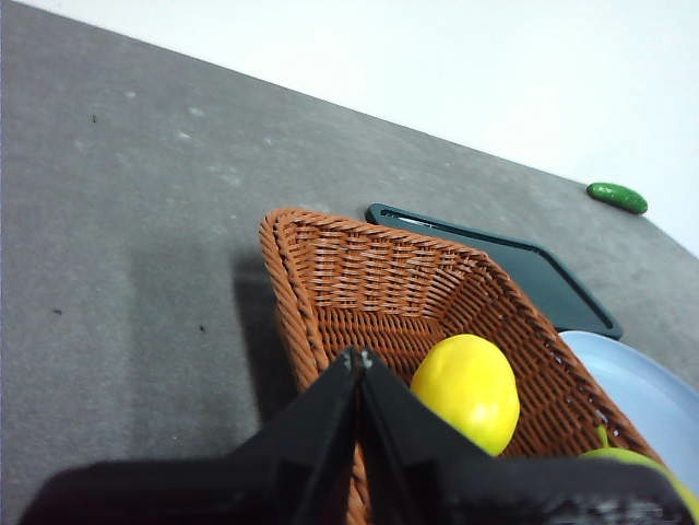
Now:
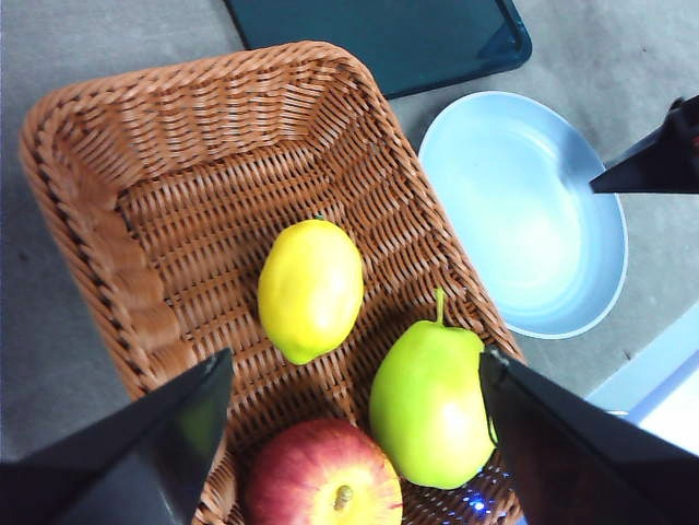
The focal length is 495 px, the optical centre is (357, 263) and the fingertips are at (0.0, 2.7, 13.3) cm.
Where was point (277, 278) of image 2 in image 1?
[440, 362]
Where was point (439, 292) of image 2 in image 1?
[602, 431]
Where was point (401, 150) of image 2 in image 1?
[538, 318]
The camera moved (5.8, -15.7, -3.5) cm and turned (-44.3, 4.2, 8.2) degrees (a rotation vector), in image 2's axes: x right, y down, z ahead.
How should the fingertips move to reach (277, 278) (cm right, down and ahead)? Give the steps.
Match in image 1: (440, 362)
Lens distortion: small
With the camera's turn undone = (440, 362) rotated by (44.3, -4.2, -8.2) degrees = (396, -70)
Parallax in y = -70 - 278 = -348 px
Pixels from centre = -70 - 263 = -333 px
Depth = (focal length * move down - pixels from centre * move ahead) / parallax = (495 * (-15.7) - (-333) * (-3.5)) / (-348) = (-7771.5 - 1165.5) / (-348) = -8937 / (-348) = 25.7 cm
Right of the camera = (x - centre x) * depth / focal length = (277 - 357) * 25.7 / 495 = -4.2 cm
Down from the camera = (y - centre y) * depth / focal length = (278 - 263) * 25.7 / 495 = 0.8 cm
From the fingertips = (right, down, depth) - fingertips = (-4.2, 0.8, 25.7) - (0.0, 2.7, 13.3) = (-4.2, -1.9, 12.4) cm
Between the fingers? no
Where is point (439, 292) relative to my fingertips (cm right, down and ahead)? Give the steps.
Match in image 1: (602, 431)
Lens distortion: small
With the camera's turn undone = (602, 431) rotated by (44.3, -4.2, -8.2) degrees = (566, -10)
Parallax in y = -10 - 292 = -302 px
Pixels from centre = -10 - 263 = -273 px
Depth = (focal length * move down - pixels from centre * move ahead) / parallax = (495 * (-15.7) - (-273) * (-3.5)) / (-302) = (-7771.5 - 955.5) / (-302) = -8727 / (-302) = 28.9 cm
Right of the camera = (x - centre x) * depth / focal length = (439 - 357) * 28.9 / 495 = 4.8 cm
Down from the camera = (y - centre y) * depth / focal length = (292 - 263) * 28.9 / 495 = 1.7 cm
From the fingertips = (right, down, depth) - fingertips = (4.8, 1.7, 28.9) - (0.0, 2.7, 13.3) = (4.8, -1.0, 15.6) cm
Between the fingers? no
